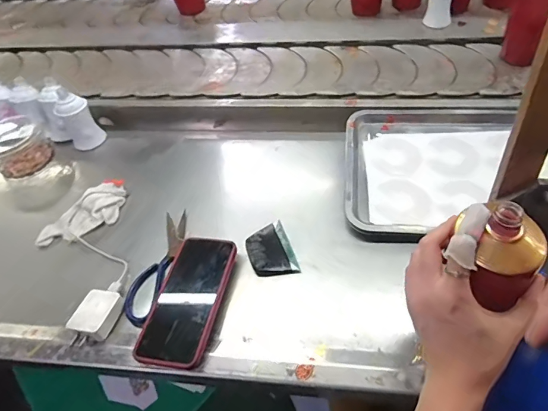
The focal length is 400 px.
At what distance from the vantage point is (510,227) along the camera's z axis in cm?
33.1

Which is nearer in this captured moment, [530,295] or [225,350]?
[530,295]

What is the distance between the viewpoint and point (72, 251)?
65.0 centimetres

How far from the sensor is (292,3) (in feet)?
3.340

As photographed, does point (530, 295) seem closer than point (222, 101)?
Yes

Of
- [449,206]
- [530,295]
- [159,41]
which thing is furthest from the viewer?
[159,41]

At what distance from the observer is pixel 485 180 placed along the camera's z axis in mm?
610

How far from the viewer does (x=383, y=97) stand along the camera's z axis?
734mm

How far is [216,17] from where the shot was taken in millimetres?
1035

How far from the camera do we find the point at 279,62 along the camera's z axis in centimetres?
86.4

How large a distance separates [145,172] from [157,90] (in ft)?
0.719

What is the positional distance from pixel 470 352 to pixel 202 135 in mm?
664

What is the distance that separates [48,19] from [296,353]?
1163 mm

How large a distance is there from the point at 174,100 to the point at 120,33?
38.0 cm

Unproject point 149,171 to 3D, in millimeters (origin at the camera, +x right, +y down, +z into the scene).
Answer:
(-216, -63, 733)

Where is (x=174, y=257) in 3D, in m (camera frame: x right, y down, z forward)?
(-0.138, 0.071, 0.600)

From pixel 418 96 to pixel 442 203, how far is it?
0.248 metres

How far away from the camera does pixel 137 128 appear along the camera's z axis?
0.890m

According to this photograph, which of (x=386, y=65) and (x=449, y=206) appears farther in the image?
(x=386, y=65)

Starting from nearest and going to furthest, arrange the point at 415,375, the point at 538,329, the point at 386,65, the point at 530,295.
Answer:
the point at 538,329, the point at 530,295, the point at 415,375, the point at 386,65

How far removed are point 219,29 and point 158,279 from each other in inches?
25.45

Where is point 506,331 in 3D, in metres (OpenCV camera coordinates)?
(0.198, 0.106, 0.338)

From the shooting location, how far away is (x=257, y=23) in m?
0.969
